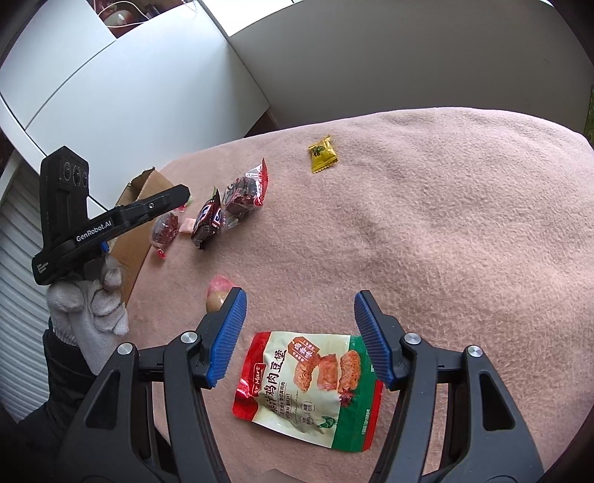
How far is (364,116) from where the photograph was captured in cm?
23.3

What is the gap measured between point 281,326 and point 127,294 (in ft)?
0.93

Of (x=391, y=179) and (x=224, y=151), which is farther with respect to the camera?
(x=224, y=151)

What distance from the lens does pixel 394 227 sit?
0.15 m

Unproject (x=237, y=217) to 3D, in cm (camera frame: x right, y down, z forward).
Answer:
(-6.3, -1.8, 23.2)

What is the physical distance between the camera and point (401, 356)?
0.220 ft

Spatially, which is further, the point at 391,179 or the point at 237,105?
the point at 237,105

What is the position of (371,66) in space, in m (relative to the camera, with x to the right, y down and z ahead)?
(0.196, -0.450, 0.467)

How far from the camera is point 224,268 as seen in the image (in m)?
0.21

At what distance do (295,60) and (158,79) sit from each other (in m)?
0.39

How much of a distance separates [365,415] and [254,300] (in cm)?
12.1

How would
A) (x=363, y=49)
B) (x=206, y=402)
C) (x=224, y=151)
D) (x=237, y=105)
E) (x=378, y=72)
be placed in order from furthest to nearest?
(x=237, y=105) → (x=378, y=72) → (x=363, y=49) → (x=224, y=151) → (x=206, y=402)

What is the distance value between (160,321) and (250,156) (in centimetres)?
24.2

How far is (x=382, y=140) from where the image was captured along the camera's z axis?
0.20 meters

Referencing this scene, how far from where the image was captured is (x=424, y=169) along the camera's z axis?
0.16 metres

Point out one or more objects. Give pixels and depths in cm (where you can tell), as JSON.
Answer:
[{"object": "flat pouch", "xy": [307, 382], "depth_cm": 11.4}, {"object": "yellow sachet", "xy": [321, 153], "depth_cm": 21.9}, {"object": "small round sweet", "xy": [219, 295]}]

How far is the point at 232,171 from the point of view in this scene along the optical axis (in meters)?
0.30

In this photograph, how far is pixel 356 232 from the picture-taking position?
0.541 ft
